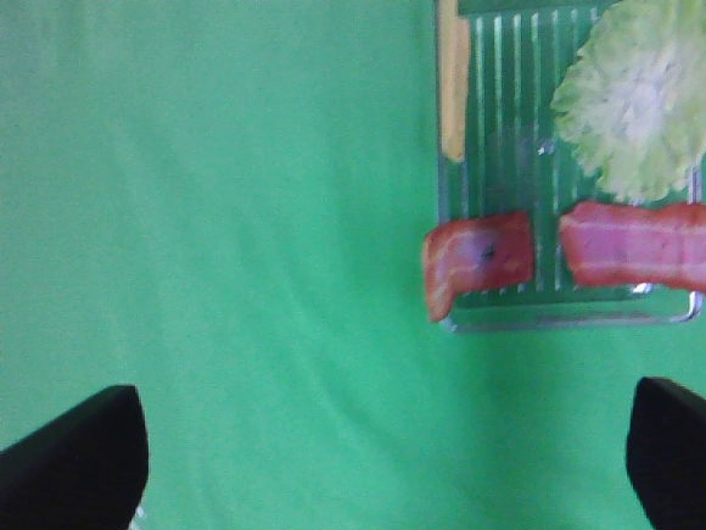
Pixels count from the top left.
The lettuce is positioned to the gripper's right.
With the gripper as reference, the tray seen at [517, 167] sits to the right.
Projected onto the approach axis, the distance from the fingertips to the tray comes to 25.6 cm.
